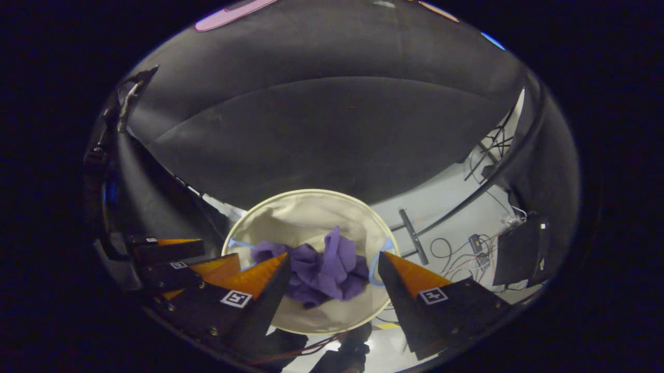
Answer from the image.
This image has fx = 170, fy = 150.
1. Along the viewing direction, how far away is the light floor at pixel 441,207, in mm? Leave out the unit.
807
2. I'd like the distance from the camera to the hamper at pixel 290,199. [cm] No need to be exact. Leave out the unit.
40
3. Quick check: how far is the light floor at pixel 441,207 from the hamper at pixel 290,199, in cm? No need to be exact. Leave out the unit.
83
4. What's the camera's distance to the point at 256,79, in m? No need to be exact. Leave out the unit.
0.25
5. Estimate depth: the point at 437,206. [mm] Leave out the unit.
816
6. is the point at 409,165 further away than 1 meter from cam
No
